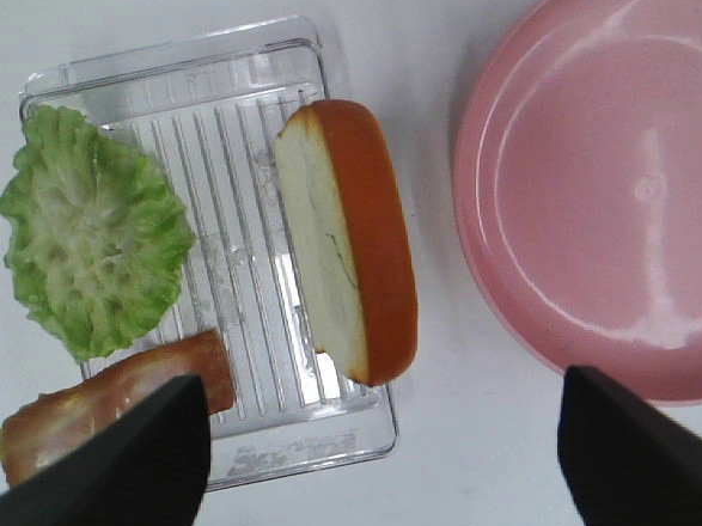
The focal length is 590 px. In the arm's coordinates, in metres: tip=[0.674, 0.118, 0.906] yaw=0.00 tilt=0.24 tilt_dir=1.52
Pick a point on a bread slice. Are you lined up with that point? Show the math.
Bread slice: pixel (333, 160)
Going straight down, the gripper lands at: (374, 339)
Gap right in the picture ≈ -0.013 m
Gap up in the picture ≈ 0.053 m
Picture right, in the arm's axes = (cos(yaw), sin(yaw)) = (cos(0.00), sin(0.00)) = (1.000, 0.000)
Picture up, in the arm's axes = (-sin(yaw), cos(yaw)) = (0.000, 1.000)
Move = gap right × picture right + gap up × picture up = -0.013 × (1.000, 0.000) + 0.053 × (0.000, 1.000) = (-0.013, 0.053) m
Target = tip + move = (0.674, 0.118) + (-0.013, 0.053) = (0.661, 0.171) m
Length of the move = √((-0.013)² + 0.053²) = 0.055 m
Lined up (within 0.02 m)? 0.055 ≥ 0.02, so no
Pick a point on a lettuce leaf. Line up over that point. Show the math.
Lettuce leaf: pixel (102, 236)
Going straight down, the gripper lands at: (374, 339)
Gap right in the picture ≈ -0.129 m
Gap up in the picture ≈ 0.019 m
Picture right, in the arm's axes = (cos(yaw), sin(yaw)) = (cos(0.00), sin(0.00)) = (1.000, 0.000)
Picture up, in the arm's axes = (-sin(yaw), cos(yaw)) = (0.000, 1.000)
Move = gap right × picture right + gap up × picture up = -0.129 × (1.000, 0.000) + 0.019 × (0.000, 1.000) = (-0.129, 0.019) m
Target = tip + move = (0.674, 0.118) + (-0.129, 0.019) = (0.545, 0.137) m
Length of the move = √((-0.129)² + 0.019²) = 0.130 m
Lined up to begin with (within 0.02 m)? 0.130 ≥ 0.02, so no
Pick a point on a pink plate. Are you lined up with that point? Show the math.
Pink plate: pixel (610, 157)
Going straight down, the gripper lands at: (374, 339)
Gap right in the picture ≈ 0.120 m
Gap up in the picture ≈ 0.062 m
Picture right, in the arm's axes = (cos(yaw), sin(yaw)) = (cos(0.00), sin(0.00)) = (1.000, 0.000)
Picture up, in the arm's axes = (-sin(yaw), cos(yaw)) = (0.000, 1.000)
Move = gap right × picture right + gap up × picture up = 0.120 × (1.000, 0.000) + 0.062 × (0.000, 1.000) = (0.120, 0.062) m
Target = tip + move = (0.674, 0.118) + (0.120, 0.062) = (0.794, 0.180) m
Length of the move = √(0.120² + 0.062²) = 0.135 m
Lined up (within 0.02 m)? 0.135 ≥ 0.02, so no
